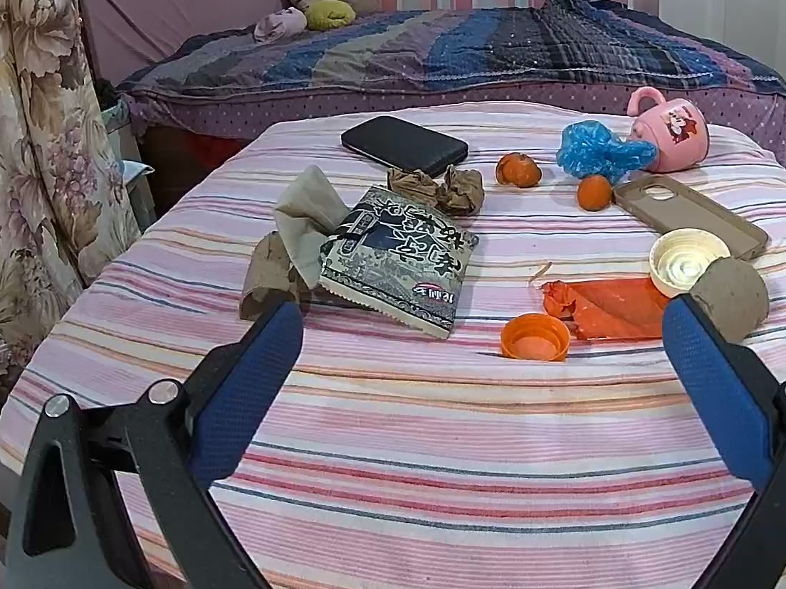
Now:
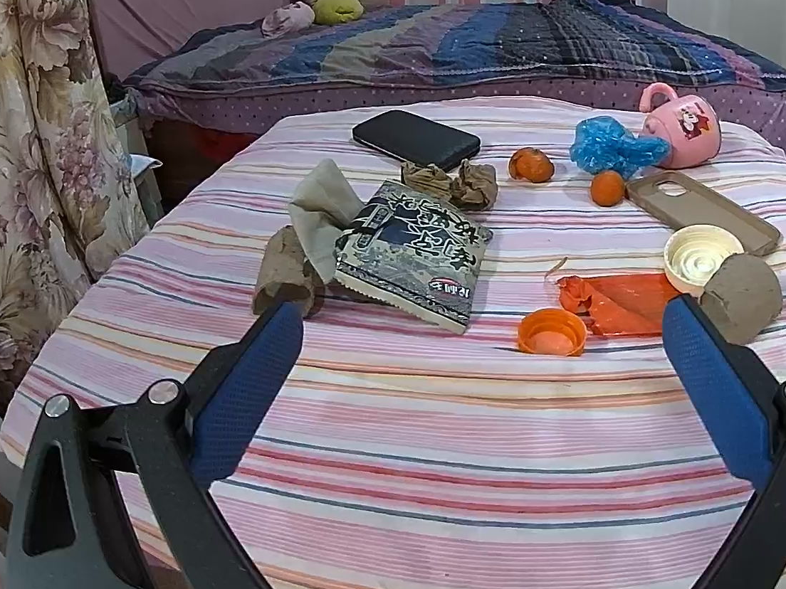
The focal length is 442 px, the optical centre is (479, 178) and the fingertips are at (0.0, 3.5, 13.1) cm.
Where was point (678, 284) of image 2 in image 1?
[664, 288]
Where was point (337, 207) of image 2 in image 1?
[322, 213]
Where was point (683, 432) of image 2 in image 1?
[672, 436]
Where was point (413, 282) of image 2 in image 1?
[397, 287]
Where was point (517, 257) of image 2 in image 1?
[502, 262]
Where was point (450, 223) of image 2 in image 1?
[435, 228]
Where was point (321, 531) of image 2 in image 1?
[308, 534]
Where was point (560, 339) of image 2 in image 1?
[543, 344]
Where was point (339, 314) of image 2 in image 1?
[325, 319]
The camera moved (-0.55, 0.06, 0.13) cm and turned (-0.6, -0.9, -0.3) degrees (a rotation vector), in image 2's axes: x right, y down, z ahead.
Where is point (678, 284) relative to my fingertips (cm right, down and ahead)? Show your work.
Same point in image 1: (664, 288)
Lens distortion: too large to triangulate
Depth by eye ≈ 27.4 cm
Right of the camera ≈ 13.6 cm
Down from the camera ≈ 7.2 cm
From the fingertips = (right, down, depth) − fingertips = (13.6, 7.2, 27.4) − (0.0, 3.5, 13.1) = (13.6, 3.7, 14.3) cm
Would closing now pinch that exact spot? no
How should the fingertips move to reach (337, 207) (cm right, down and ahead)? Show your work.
Same point in image 1: (322, 213)
Lens distortion: small
With the camera's turn undone = (322, 213) rotated by (0.6, 0.9, 0.3) degrees = (330, 207)
Shift in x = 330 − 337 = -7 px, too small to triangulate
Depth by eye ≈ 29.1 cm
Right of the camera ≈ -9.7 cm
Down from the camera ≈ 2.0 cm
From the fingertips = (right, down, depth) − fingertips = (-9.7, 2.0, 29.1) − (0.0, 3.5, 13.1) = (-9.7, -1.5, 16.0) cm
Would closing now pinch that exact spot? no
